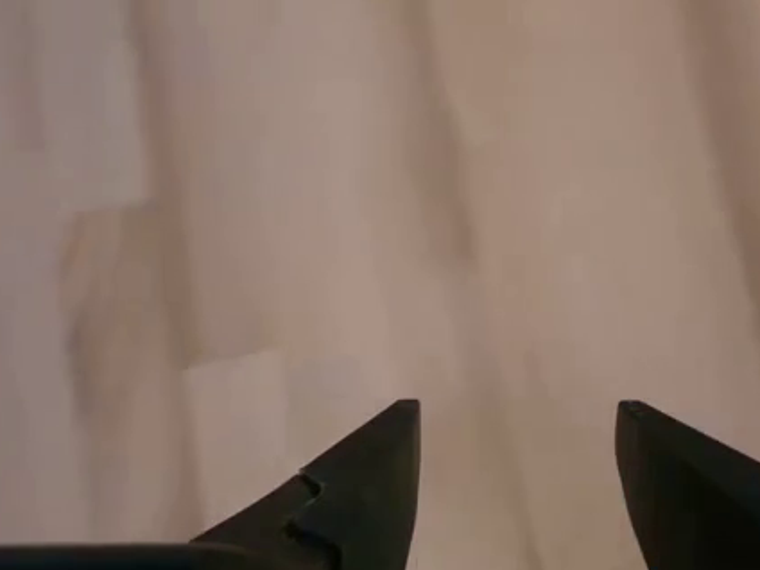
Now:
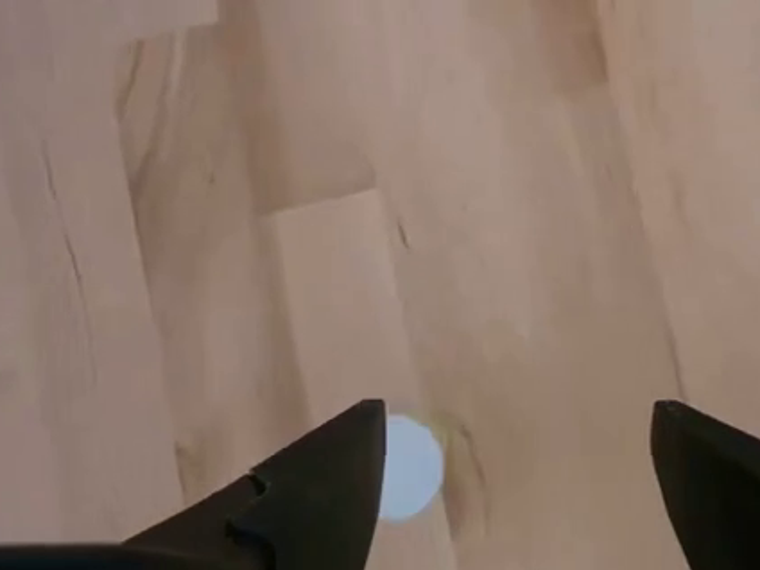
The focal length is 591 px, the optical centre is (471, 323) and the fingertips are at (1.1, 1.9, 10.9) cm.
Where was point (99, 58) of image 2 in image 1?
[47, 230]
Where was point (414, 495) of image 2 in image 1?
out of view
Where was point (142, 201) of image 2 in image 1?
[77, 359]
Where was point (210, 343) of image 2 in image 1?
[129, 479]
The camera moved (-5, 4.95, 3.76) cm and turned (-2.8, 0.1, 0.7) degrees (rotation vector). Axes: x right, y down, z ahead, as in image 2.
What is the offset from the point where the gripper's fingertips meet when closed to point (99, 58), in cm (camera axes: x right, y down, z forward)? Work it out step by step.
Match in image 1: (47, 230)
Lens distortion: small
Without the rotation = (47, 230) rotated by (2.8, -0.1, -0.7) degrees = (40, 205)
Parallax in y = 205 - 58 = 147 px
Pixels from centre = 205 - 323 = -118 px
Depth = (focal length · move down - pixels from centre · move ahead) / parallax = (591 · 4.95 - (-118) · 3.76) / 147 = (2925.45 - (-443.68)) / 147 = 3369.13 / 147 = 22.9 cm
Right of the camera ≈ -14.6 cm
Down from the camera ≈ -10.4 cm
From the fingertips = (right, down, depth) - fingertips = (-14.6, -10.4, 22.9) - (1.1, 1.9, 10.9) = (-15.7, -12.3, 12.0) cm
Would closing now pinch that exact spot? no
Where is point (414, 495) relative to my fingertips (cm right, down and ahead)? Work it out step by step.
Match in image 1: out of view, so can't triangulate
Estimated depth ≈ 15.0 cm
Right of the camera = (x - centre x) · depth / focal length = (414 - 471) · 15.0 / 591 = -1.4 cm
Down from the camera = (y - centre y) · depth / focal length = (495 - 323) · 15.0 / 591 = 4.4 cm
From the fingertips = (right, down, depth) - fingertips = (-1.4, 4.4, 15.0) - (1.1, 1.9, 10.9) = (-2.5, 2.5, 4.1) cm
Would closing now pinch that exact spot? no
